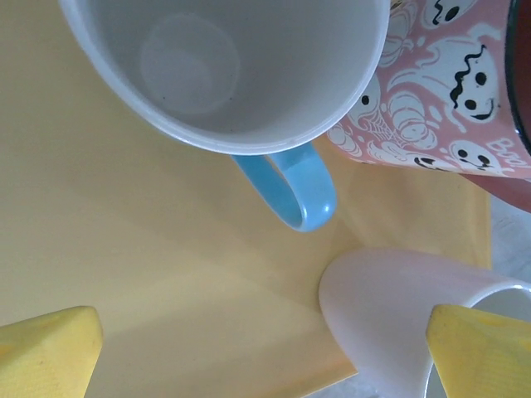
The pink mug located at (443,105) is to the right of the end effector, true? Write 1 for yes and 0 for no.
1
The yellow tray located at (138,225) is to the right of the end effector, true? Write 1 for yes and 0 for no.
0
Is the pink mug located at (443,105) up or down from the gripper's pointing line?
up
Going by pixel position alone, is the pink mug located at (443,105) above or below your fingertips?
above
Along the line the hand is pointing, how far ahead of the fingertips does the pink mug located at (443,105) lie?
0.047 m
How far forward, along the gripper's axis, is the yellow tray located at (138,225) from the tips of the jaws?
0.083 m
